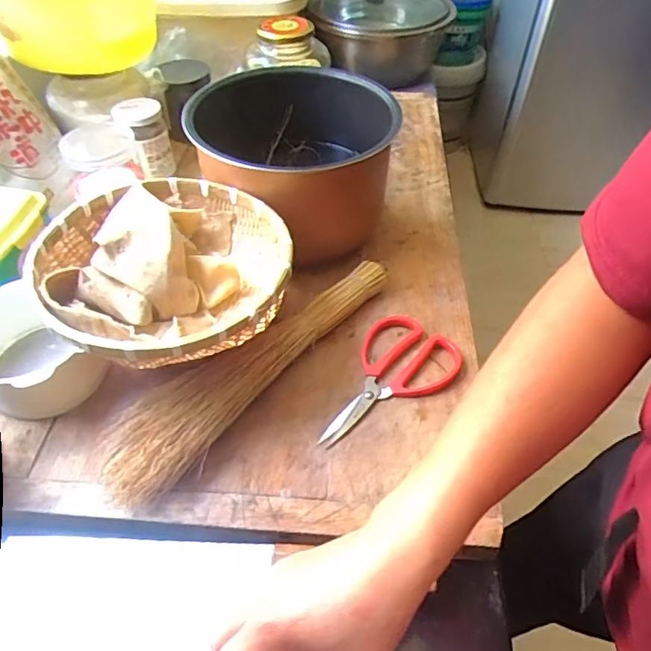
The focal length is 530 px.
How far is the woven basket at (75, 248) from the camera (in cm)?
48.6
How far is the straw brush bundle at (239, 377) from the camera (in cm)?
50.8
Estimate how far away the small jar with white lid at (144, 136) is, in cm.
70.2
